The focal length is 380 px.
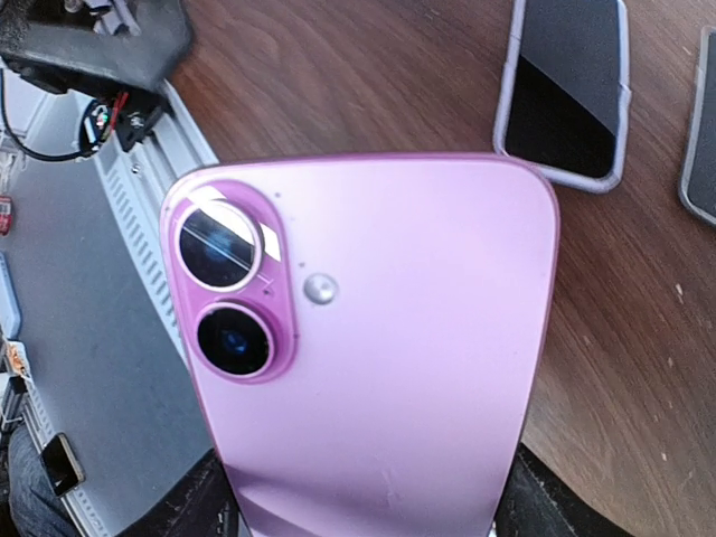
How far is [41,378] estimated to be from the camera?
380 millimetres

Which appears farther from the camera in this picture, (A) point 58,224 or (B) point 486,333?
(A) point 58,224

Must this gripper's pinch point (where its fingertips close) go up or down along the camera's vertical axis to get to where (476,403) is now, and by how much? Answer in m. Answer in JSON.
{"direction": "up", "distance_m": 0.028}

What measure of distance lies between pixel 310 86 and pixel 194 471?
252 millimetres

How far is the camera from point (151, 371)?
0.969 ft

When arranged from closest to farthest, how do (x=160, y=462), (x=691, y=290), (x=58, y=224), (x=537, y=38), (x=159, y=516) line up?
(x=159, y=516) → (x=691, y=290) → (x=537, y=38) → (x=160, y=462) → (x=58, y=224)

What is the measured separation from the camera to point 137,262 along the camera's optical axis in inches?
11.97

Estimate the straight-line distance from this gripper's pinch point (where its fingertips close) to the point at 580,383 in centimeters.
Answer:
16.1

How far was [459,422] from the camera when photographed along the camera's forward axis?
0.068 meters

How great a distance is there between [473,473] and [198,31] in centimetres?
40.0

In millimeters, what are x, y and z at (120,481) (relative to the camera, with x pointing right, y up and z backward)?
(-274, -243, -319)

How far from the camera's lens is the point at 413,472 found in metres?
0.072

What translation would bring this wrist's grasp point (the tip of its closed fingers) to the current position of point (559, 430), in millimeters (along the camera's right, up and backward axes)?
(117, -45, -102)

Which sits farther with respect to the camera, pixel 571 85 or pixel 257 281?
pixel 571 85

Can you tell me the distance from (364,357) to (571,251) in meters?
0.179

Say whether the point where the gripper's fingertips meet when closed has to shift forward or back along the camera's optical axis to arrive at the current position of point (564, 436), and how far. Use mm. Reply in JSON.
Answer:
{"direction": "forward", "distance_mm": 101}

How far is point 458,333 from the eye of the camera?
0.063 m

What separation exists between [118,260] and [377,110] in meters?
0.276

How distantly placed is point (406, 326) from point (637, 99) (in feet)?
0.767

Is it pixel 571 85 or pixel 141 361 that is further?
pixel 141 361

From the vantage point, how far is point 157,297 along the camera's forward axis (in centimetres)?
29.4

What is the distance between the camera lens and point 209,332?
0.062m

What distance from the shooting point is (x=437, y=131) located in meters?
0.223

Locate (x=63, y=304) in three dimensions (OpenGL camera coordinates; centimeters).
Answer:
(-35.6, -4.6, -35.2)

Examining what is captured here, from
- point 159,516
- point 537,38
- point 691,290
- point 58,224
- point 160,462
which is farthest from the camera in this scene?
point 58,224

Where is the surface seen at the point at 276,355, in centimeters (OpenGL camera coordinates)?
(-1.5, -1.6, -6.4)

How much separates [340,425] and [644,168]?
0.740 ft
